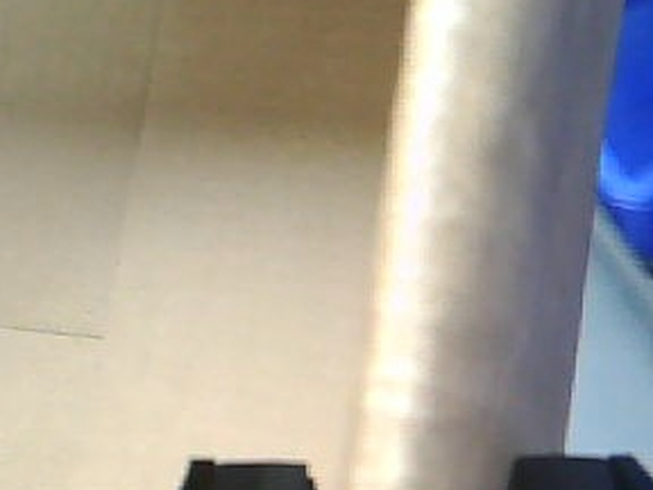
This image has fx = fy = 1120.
I'd like the distance from the camera to the spot at x=221, y=153.
Answer: About 33.0cm from the camera.
need distance the spot at x=223, y=373 to the spot at x=32, y=232
Answer: approx 7.4cm
Find the distance between the spot at x=295, y=450 and the camera.
Answer: The spot at x=295, y=450 sits about 32.3cm away.
The spot at x=286, y=318 from the spot at x=368, y=82, distance?
Answer: It comes to 7.8cm.
The spot at x=286, y=318 is how far from the camera?
Answer: 31.8cm from the camera.
